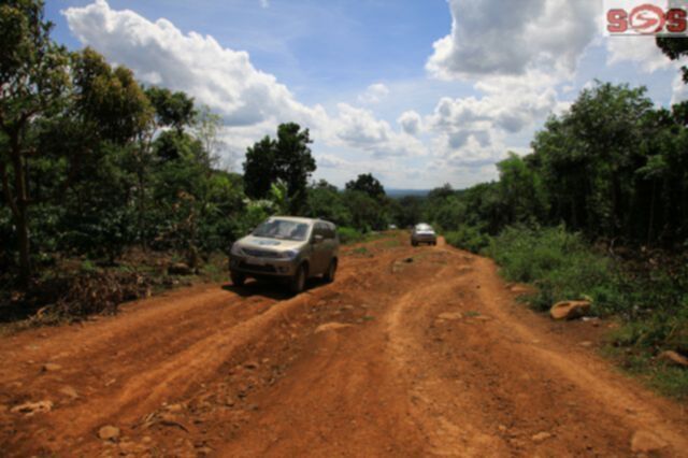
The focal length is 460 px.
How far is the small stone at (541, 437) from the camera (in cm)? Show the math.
Edges: (532, 440), (550, 432)
Physical size: about 18.1 cm
Size in the image = sqrt((550 - 532)^2 + (440 - 432)^2) = 20 px
Distance = focal length * physical size / size in the image = 460 * 18.1 / 20 = 416.3 cm
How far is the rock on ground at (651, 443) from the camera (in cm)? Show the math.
Edges: (630, 441), (668, 444)
Physical size: about 32.4 cm
Size in the image = sqrt((668 - 630)^2 + (444 - 441)^2) = 38 px
Distance = focal length * physical size / size in the image = 460 * 32.4 / 38 = 392.2 cm
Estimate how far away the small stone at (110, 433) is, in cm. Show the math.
Edges: (97, 432), (120, 432)
Physical size: about 20.7 cm
Size in the image = 120 - 97 = 23 px
Distance = focal length * physical size / size in the image = 460 * 20.7 / 23 = 414.0 cm
